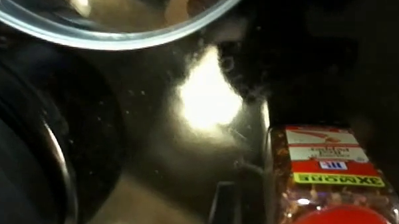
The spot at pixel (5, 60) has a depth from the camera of 32 cm.
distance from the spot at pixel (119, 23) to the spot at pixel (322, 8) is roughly 12 cm
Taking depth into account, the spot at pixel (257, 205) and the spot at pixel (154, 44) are 13 cm apart.
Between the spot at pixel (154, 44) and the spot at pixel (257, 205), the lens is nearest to the spot at pixel (154, 44).
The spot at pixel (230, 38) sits 30 cm from the camera.
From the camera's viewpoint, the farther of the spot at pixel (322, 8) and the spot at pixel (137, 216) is the spot at pixel (137, 216).
